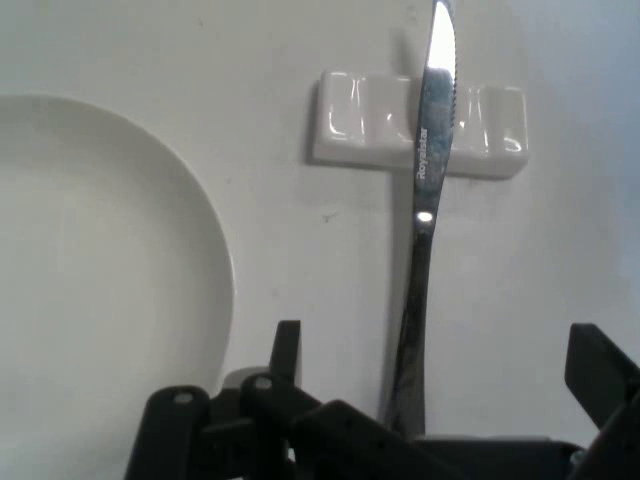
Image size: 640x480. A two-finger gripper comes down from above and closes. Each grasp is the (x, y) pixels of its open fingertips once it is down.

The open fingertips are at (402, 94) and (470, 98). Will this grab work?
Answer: Yes

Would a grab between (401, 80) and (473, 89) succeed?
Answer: Yes

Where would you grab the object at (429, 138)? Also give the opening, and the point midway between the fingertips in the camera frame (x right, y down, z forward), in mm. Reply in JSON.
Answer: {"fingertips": [[396, 94], [476, 102]], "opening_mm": 39, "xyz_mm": [56, -69, 295]}

